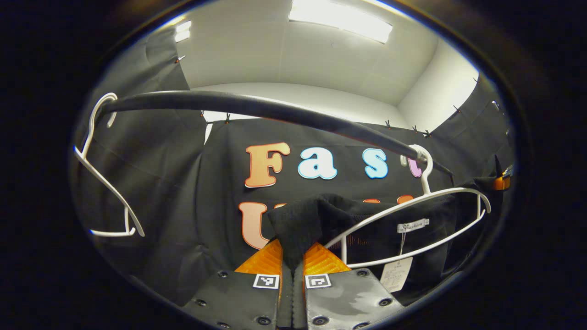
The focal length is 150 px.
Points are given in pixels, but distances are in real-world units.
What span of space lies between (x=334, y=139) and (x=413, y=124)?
150.2 centimetres

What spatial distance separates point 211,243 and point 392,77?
9.097 feet

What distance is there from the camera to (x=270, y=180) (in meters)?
0.780

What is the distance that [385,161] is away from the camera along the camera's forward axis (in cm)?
83.2

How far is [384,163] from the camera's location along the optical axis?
825 mm

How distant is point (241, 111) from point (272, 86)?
1.702 m

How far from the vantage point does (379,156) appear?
839 millimetres

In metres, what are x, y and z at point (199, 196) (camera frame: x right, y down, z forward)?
(-0.526, 0.189, 0.695)

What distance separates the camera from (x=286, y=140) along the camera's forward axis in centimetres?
88.6

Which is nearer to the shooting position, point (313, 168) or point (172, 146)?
point (172, 146)

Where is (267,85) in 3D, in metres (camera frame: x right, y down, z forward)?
(-0.293, -1.083, 1.451)

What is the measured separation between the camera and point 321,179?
0.788 metres

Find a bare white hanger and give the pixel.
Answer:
(412,215)

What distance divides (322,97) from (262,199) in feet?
4.580

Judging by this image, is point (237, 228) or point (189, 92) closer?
point (189, 92)

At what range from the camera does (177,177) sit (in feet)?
1.857

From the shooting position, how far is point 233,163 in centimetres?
80.1

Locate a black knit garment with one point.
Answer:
(321, 220)

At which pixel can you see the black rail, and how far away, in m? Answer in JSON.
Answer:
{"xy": [257, 105], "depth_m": 0.089}

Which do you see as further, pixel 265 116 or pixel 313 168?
pixel 313 168
